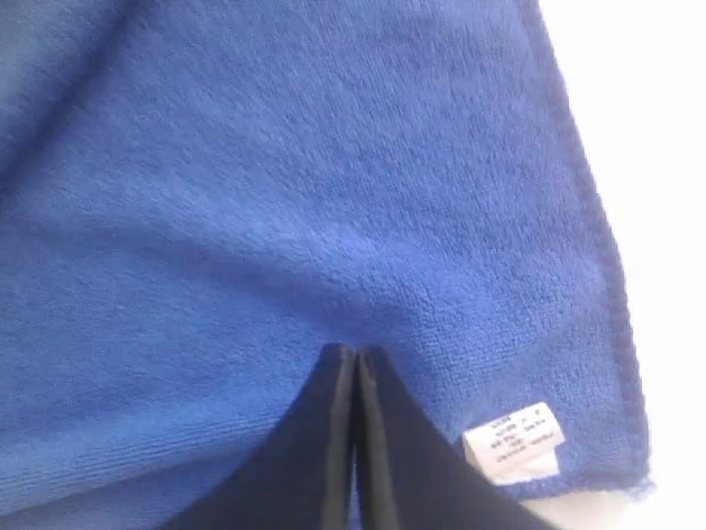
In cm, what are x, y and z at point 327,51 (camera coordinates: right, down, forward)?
(-0.8, -6.2, 16.0)

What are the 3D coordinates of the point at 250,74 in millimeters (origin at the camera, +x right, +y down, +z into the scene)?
(-30, -56, 160)

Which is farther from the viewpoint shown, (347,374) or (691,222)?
(691,222)

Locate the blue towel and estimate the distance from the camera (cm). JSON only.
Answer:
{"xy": [275, 164], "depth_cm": 15.9}

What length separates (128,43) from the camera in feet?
0.521

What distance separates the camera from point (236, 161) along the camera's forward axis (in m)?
0.159

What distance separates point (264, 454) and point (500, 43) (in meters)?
0.137

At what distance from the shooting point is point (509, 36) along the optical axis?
163 mm

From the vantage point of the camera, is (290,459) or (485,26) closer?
(290,459)

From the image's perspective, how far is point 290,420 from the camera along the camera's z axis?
8.6 cm

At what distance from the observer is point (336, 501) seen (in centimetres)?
6.7

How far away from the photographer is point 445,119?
0.160 m

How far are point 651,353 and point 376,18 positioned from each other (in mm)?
127

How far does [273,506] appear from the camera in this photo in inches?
2.53

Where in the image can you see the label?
(512, 442)

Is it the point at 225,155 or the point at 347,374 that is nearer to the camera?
the point at 347,374

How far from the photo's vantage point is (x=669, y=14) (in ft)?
0.534

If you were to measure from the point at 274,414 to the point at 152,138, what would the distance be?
86 millimetres

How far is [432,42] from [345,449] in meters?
0.122
